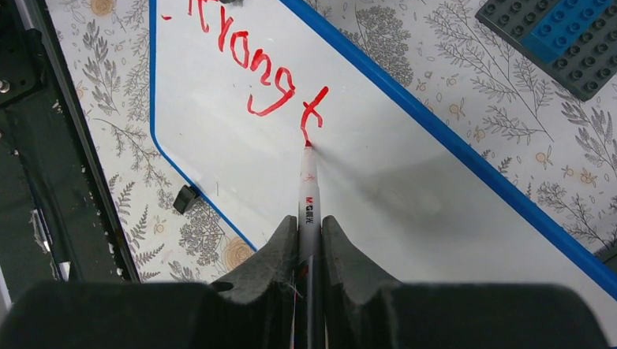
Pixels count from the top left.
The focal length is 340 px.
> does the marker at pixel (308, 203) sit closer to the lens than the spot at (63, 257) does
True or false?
True
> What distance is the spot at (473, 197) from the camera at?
Roughly 14.3 cm
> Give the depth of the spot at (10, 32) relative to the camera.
Roughly 38.0 cm
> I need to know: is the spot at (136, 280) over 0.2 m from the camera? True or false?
True
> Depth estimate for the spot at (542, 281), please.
Roughly 14.2 cm
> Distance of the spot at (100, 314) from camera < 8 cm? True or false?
True
